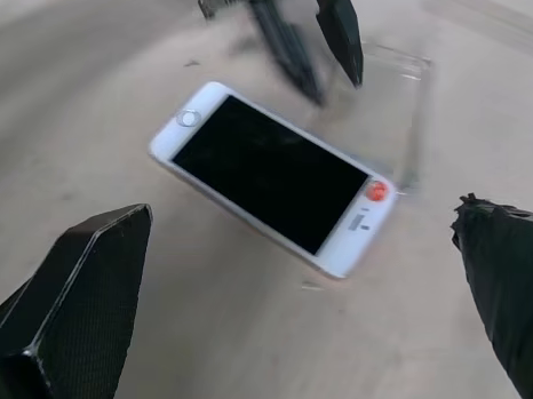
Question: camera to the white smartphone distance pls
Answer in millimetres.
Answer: About 233 mm.

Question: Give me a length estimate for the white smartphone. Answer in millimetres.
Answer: 125 mm or so.

